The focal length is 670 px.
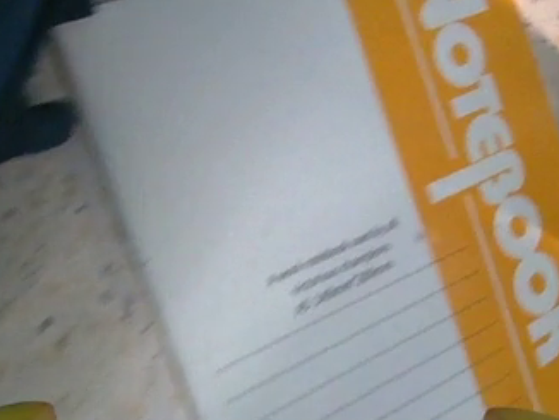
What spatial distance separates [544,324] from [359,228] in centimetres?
7.0

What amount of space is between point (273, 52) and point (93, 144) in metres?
0.052

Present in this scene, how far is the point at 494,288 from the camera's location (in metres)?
0.196

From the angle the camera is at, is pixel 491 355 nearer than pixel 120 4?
No

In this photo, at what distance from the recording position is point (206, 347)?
6.25 inches

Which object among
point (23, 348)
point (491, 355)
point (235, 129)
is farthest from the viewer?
point (491, 355)

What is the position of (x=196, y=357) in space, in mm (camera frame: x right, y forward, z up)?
(-20, 158, -35)

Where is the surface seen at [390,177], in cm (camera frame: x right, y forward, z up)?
(3.0, 18.3, 0.9)

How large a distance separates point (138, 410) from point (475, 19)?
145mm

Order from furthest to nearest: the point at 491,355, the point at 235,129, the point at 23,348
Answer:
the point at 491,355 → the point at 235,129 → the point at 23,348

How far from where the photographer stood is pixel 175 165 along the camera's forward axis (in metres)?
0.158

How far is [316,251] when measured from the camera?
172 mm

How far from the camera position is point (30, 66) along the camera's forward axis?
142 millimetres

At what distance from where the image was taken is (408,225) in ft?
0.606

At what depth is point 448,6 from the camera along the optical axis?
0.640 feet

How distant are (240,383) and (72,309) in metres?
0.044

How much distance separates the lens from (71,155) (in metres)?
0.148

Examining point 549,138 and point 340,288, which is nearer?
point 340,288

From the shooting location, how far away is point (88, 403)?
147 millimetres

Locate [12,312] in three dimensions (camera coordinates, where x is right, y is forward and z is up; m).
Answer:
(-0.057, 0.142, -0.022)

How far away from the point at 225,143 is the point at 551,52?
11.6 centimetres

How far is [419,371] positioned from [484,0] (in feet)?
0.364

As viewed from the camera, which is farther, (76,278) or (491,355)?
(491,355)
